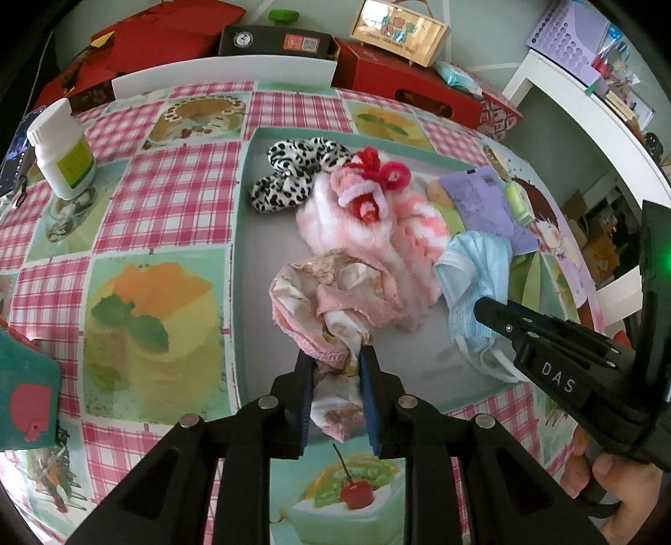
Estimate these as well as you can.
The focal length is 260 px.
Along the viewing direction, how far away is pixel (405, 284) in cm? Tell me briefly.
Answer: By my estimate, pixel (405, 284) is 15.5 centimetres from the camera.
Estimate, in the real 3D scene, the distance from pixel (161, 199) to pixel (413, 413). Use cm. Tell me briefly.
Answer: The distance from pixel (161, 199) to pixel (413, 413) is 22.3 centimetres.
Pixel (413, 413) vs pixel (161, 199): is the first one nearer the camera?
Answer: Yep
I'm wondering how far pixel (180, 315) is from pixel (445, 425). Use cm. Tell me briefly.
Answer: Pixel (445, 425) and pixel (180, 315) are 15.1 centimetres apart.
